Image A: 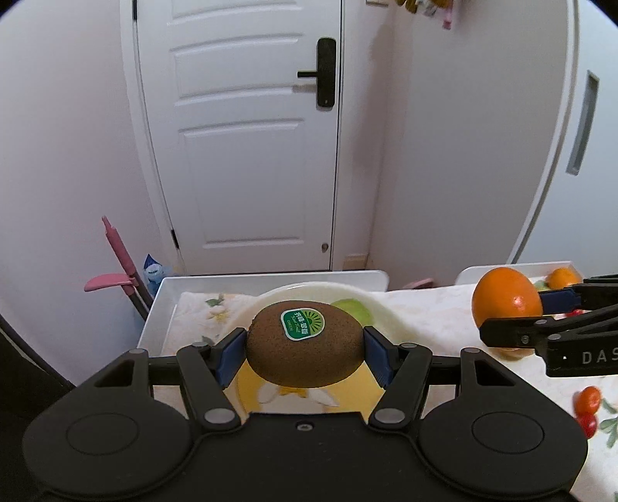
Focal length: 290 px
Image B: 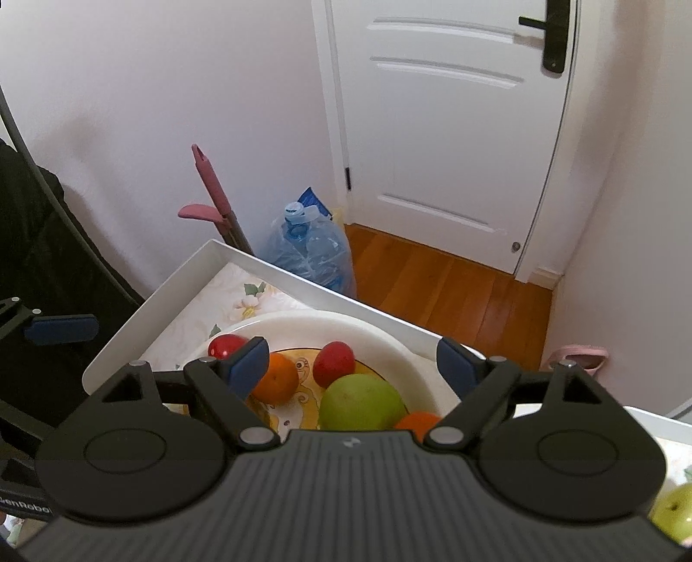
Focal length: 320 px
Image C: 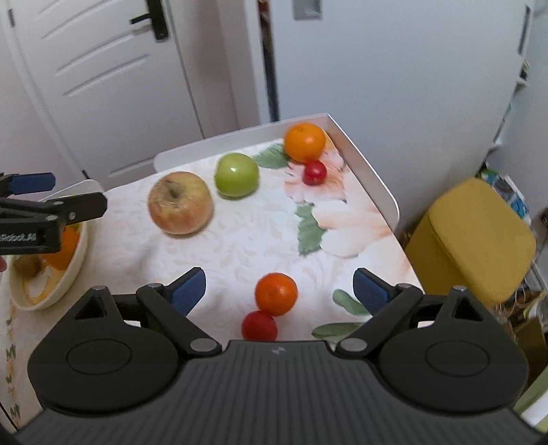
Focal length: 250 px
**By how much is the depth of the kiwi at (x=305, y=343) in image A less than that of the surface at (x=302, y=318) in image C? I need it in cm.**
9

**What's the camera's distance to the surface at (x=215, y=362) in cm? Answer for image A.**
10

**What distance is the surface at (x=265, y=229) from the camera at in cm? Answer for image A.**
130

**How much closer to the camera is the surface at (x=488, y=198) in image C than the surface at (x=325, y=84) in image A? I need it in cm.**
21

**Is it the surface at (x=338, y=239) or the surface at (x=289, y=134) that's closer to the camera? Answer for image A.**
surface at (x=289, y=134)

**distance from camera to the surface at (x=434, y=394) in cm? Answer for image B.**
18

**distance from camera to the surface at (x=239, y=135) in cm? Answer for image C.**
35

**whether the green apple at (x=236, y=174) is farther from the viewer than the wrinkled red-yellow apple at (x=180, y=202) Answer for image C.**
yep

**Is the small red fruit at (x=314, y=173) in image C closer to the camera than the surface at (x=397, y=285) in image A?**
yep

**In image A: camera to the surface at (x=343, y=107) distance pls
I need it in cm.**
96

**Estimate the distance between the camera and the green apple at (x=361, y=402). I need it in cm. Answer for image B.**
17

